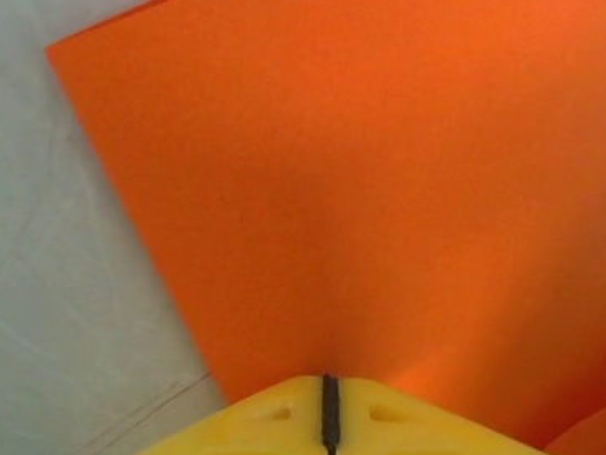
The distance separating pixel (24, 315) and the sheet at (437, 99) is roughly 5.9 cm.
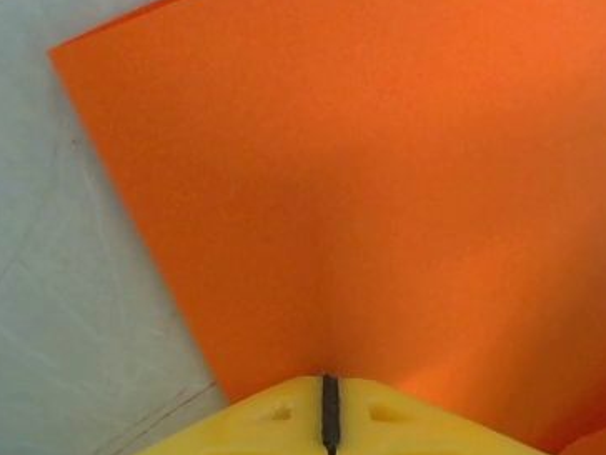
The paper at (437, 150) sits 8.9 cm from the camera.
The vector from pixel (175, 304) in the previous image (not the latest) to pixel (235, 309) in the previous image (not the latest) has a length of 0.8 cm.
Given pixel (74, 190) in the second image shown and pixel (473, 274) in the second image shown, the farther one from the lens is pixel (473, 274) in the second image shown.
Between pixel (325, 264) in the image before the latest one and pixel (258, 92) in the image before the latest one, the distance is 2.6 cm.
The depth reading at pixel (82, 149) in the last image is 7.0 cm.
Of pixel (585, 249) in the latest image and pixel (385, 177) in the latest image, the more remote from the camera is pixel (585, 249) in the latest image.
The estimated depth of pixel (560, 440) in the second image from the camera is 12.6 cm.
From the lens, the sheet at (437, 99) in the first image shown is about 9.0 cm away.
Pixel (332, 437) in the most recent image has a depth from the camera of 7.5 cm.
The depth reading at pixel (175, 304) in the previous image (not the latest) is 8.4 cm.
